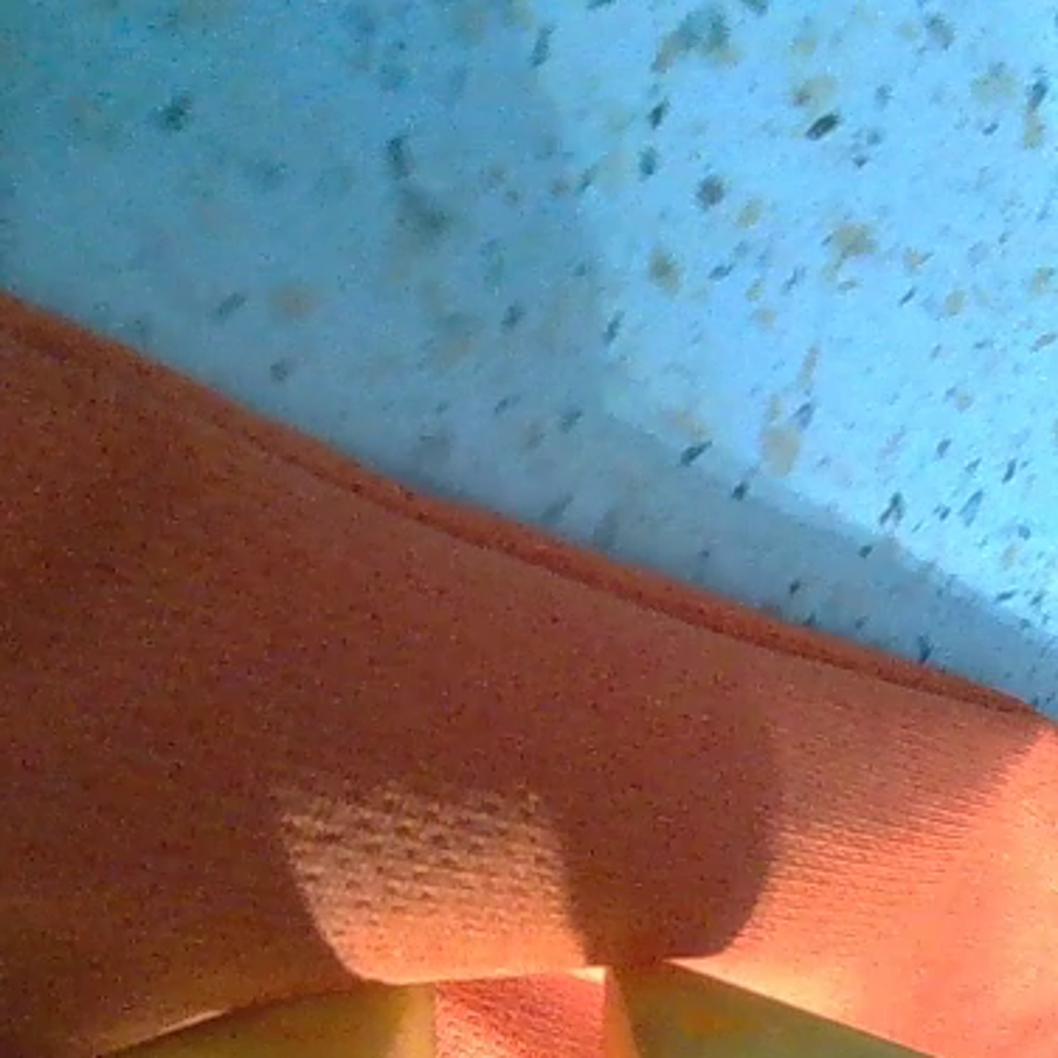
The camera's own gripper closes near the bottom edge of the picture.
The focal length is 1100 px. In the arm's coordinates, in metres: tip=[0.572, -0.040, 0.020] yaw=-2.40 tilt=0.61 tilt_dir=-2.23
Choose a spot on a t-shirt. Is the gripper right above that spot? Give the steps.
T-shirt: at (161, 727)
Going straight down, the gripper lands at: (484, 988)
Gap right in the picture ≈ -0.026 m
Gap up in the picture ≈ 0.036 m
Picture right, in the arm's axes = (cos(yaw), sin(yaw)) = (cos(-2.40), sin(-2.40)) = (-0.737, -0.675)
Picture up, in the arm's axes = (-sin(yaw), cos(yaw)) = (0.675, -0.737)
Move = gap right * picture right + gap up * picture up = -0.026 * (-0.737, -0.675) + 0.036 * (0.675, -0.737) = (0.043, -0.009) m
New position = tip + move = (0.572, -0.040) + (0.043, -0.009) = (0.615, -0.049) m
Length of the move = sqrt(0.043^2 + (-0.009)^2) = 0.044 m
Lined up (within 0.02 m)? 0.044 >= 0.02, so no
